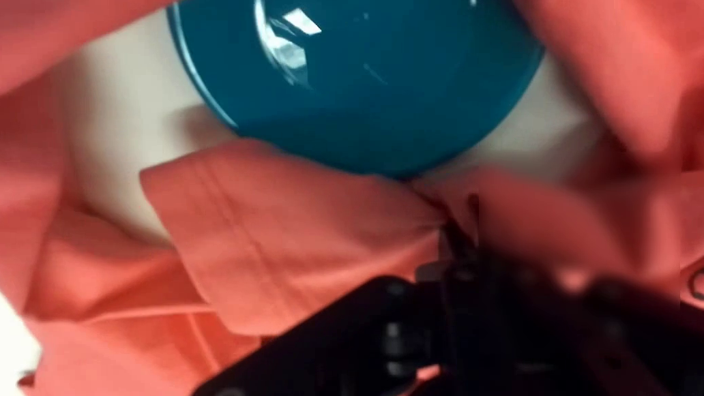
Which one is closer up, the point at (x=26, y=348) or the dish at (x=376, y=101)?
the dish at (x=376, y=101)
Where along the depth axis is the point at (x=164, y=11), counting from the camera?
around 14.1 centimeters
Where along the depth axis is the point at (x=324, y=340), counting from the camera?
around 10.2 centimeters
Distance, the dish at (x=376, y=101) to the point at (x=616, y=168)?
around 7.9 centimeters
Are the camera and the point at (x=218, y=383) separated by more than 4.2 centimeters? Reply YES or NO.
YES
How far does the point at (x=422, y=337) sit from the point at (x=324, y=340)?
around 3.2 centimeters
What's the camera depth reading for the point at (x=616, y=168)?
around 15.6 centimeters
The point at (x=422, y=337) closer than 20 centimeters to the lens? Reply YES or NO.
YES
